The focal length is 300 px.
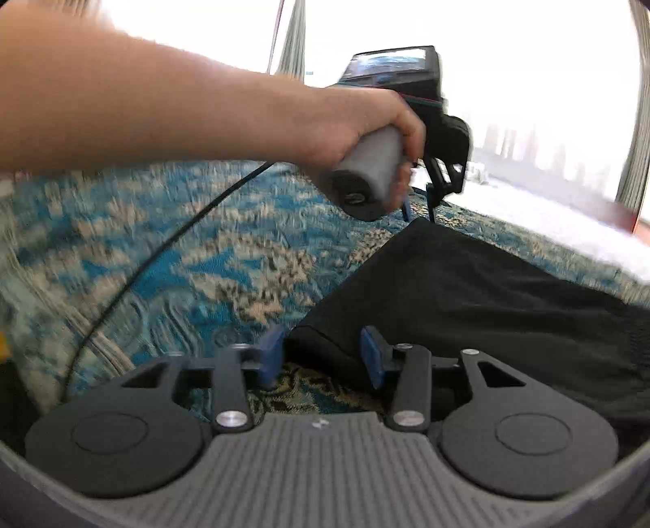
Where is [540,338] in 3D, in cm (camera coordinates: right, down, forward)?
(16.1, 5.9, 17.6)

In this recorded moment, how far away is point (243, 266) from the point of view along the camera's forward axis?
244mm

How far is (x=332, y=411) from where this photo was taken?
0.455 ft

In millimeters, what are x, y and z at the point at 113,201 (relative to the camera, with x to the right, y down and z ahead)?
(-299, -82, 356)

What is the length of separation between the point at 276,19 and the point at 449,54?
1071 mm

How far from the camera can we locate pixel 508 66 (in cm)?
116.4

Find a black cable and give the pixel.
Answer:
[170, 240]

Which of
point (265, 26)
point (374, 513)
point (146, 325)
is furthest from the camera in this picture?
point (265, 26)

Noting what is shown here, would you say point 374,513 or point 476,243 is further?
point 476,243

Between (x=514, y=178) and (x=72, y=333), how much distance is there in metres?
1.79

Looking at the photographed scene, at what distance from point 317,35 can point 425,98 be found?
73.35 inches

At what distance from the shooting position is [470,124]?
1394 mm

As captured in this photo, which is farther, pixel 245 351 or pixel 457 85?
pixel 457 85

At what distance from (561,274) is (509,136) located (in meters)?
1.35

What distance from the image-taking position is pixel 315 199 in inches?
17.25

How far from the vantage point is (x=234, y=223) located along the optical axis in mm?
318

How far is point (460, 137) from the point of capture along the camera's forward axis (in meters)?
0.23

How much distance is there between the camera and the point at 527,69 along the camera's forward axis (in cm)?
111.8
